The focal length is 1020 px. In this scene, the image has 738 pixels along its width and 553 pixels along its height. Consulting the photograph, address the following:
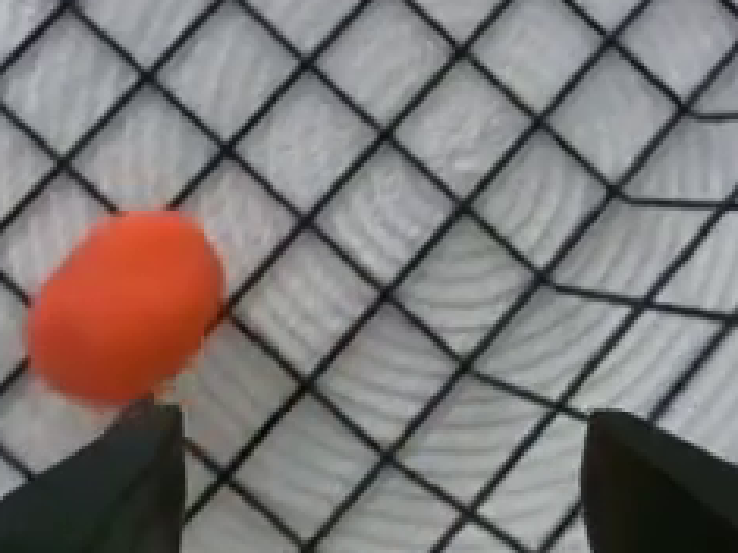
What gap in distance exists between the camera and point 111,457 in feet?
0.29

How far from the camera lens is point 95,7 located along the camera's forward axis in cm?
23.6

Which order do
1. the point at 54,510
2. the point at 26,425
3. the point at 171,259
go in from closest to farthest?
the point at 54,510
the point at 171,259
the point at 26,425

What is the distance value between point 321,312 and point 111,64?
0.08 metres

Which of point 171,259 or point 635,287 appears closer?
point 171,259

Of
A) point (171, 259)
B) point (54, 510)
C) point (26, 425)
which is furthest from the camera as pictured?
point (26, 425)

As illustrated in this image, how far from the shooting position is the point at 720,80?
0.855 feet

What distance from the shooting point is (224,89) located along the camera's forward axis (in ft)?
0.79

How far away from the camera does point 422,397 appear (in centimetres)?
24.3

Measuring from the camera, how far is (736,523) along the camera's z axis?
80 millimetres

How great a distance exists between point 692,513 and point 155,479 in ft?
0.15

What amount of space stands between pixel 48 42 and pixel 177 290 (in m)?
0.08

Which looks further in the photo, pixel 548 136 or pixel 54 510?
pixel 548 136

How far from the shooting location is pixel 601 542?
0.339ft

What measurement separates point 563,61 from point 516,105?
1.7cm

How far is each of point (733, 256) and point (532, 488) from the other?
0.08m

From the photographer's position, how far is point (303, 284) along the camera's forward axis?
0.24 metres

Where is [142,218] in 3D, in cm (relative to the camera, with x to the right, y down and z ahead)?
(-4.6, -1.2, 20.2)

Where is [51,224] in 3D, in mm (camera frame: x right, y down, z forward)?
(-74, -12, 232)

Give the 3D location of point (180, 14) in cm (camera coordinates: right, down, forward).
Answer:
(-4.5, -6.2, 23.9)

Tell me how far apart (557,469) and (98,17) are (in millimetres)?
153

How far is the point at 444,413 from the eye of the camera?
24.3 centimetres

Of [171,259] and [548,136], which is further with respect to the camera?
[548,136]
